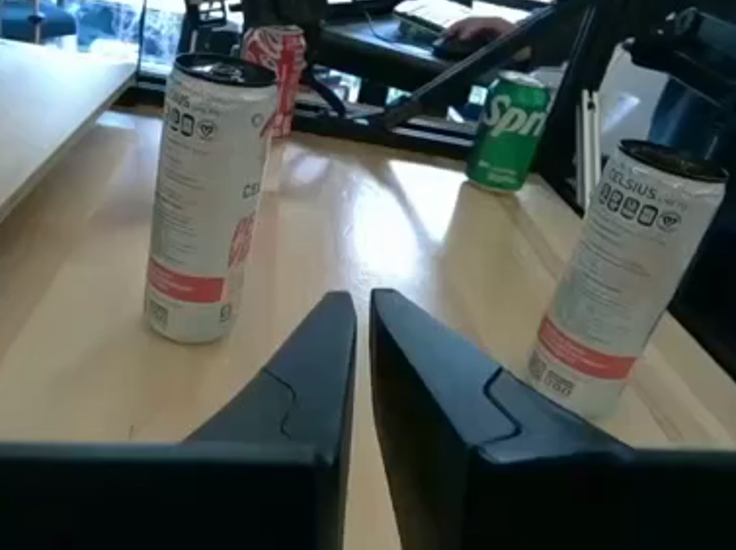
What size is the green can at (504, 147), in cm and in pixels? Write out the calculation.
Physical size ≈ 12.5 cm
Edges: (492, 188), (526, 74)
Size in the image = √((526 − 492)² + (188 − 74)²) = 119 px
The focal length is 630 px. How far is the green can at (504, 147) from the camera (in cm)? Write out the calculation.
Depth = focal length × physical size / size in the image = 630 × 12.5 / 119 = 66.2 cm
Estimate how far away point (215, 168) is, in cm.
30.4
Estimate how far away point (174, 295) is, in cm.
35.0
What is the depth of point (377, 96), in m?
1.040
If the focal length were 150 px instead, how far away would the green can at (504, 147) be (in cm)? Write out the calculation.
Depth = focal length × physical size / size in the image = 150 × 12.5 / 119 = 15.8 cm
